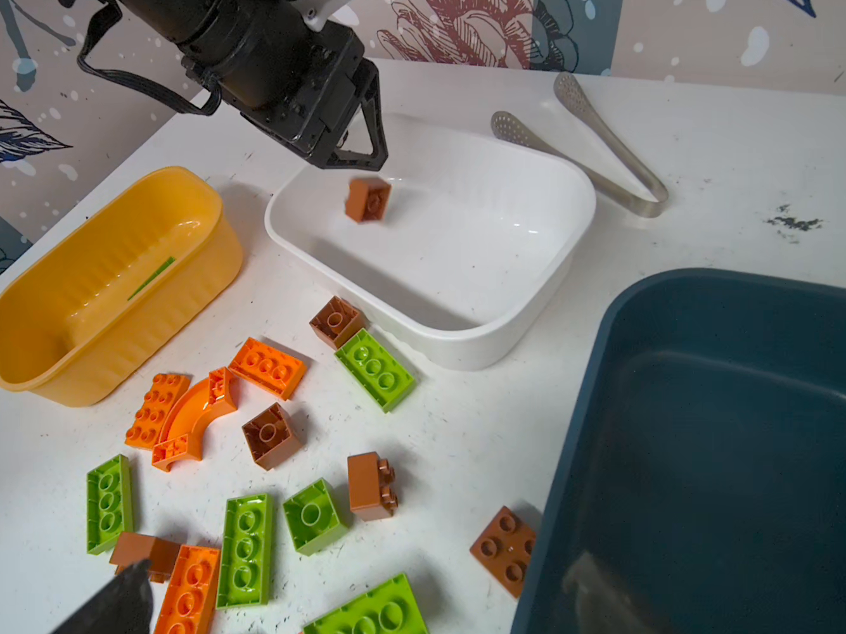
Operator: Relative to where the hand is now, is the white container @ (450, 273) left or right? Use a full sentence.
Robot: The lateral correction needed for the white container @ (450, 273) is to the right.
Operator: Depth estimate for the brown cube @ (504, 545), please. Use a full sentence.
Robot: The distance from the camera to the brown cube @ (504, 545) is 23.3 cm.
Operator: How far ahead along the tool axis is the white container @ (450, 273) from the TCP? Use a full sentence.
Robot: Moving straight along its axis, the tool tip reaches the level of the white container @ (450, 273) after 28.4 cm.
Operator: right of the claw: the brown cube @ (504, 545)?
Robot: yep
